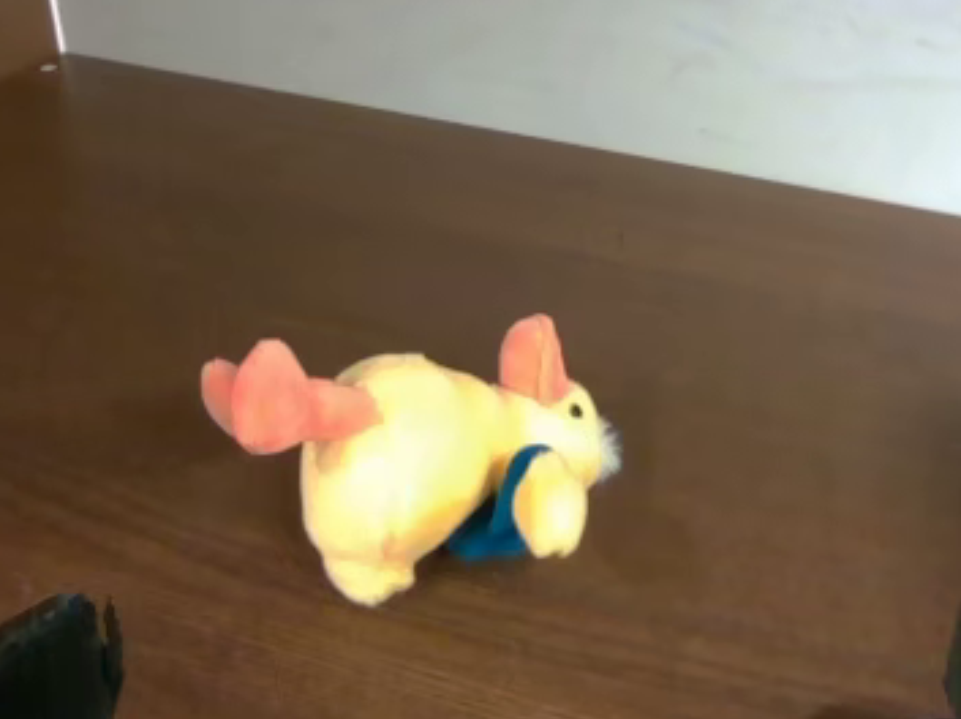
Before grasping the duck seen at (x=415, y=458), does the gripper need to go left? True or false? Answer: true
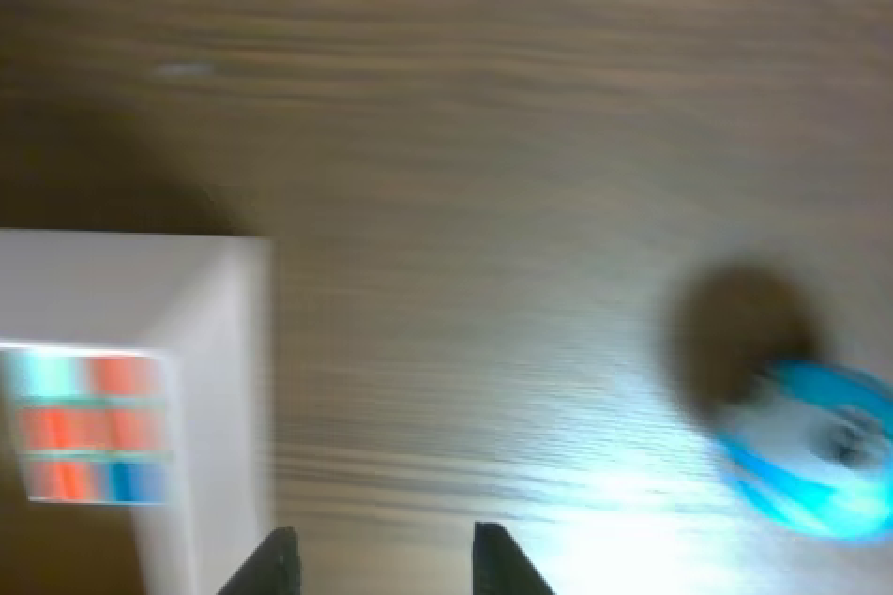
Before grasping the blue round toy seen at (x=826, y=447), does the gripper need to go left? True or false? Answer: false
